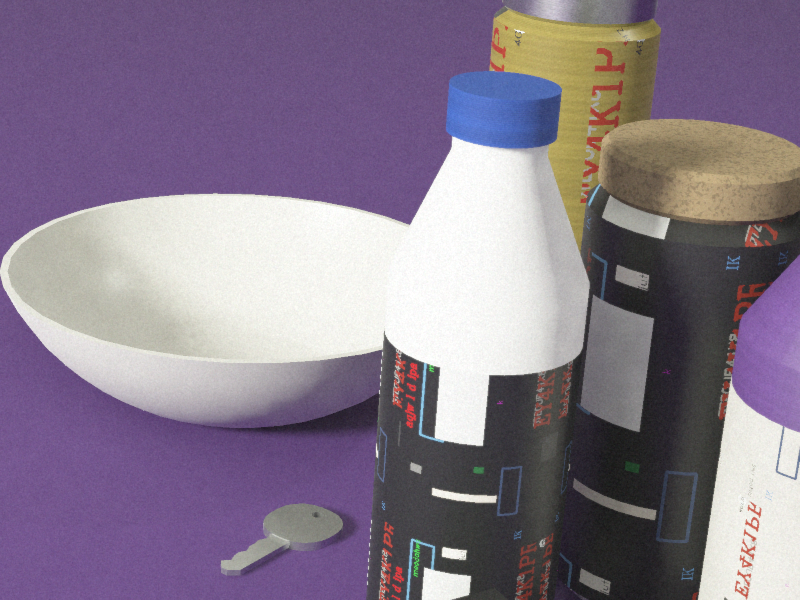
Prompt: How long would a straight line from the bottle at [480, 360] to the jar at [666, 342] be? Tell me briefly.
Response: Best guess: 75 mm.

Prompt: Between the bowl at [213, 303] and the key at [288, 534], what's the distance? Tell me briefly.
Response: It comes to 190 mm.

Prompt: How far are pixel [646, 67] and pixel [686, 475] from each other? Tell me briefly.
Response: I'd say 282 mm.

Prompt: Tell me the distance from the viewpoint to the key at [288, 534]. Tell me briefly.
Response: It's roughly 568 mm from the lens.

